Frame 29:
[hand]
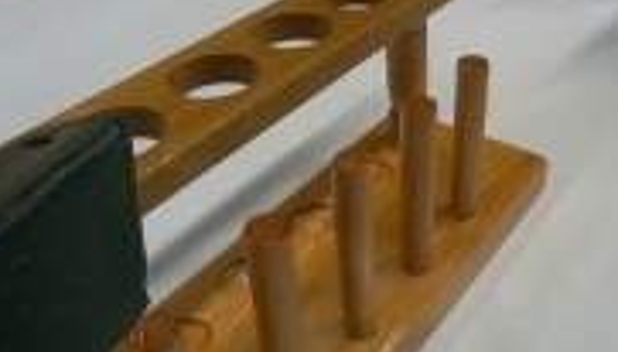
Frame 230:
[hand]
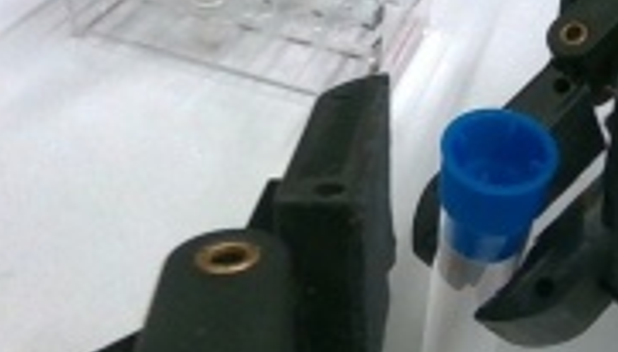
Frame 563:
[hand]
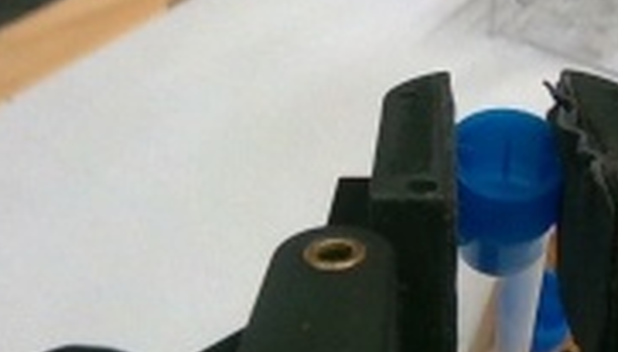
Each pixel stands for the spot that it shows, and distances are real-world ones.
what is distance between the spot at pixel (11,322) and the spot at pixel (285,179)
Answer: About 0.13 m, straight-line.
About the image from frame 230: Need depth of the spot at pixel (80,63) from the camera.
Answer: About 0.35 m.
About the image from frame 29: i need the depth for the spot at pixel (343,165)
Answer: 0.18 m or so.
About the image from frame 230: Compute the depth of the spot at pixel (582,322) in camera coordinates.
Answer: 0.12 m, roughly.
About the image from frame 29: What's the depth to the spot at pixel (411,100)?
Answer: Looks like 0.19 m.
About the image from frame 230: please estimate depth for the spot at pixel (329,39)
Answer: 0.36 m.
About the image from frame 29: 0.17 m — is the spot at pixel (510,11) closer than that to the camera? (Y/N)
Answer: N
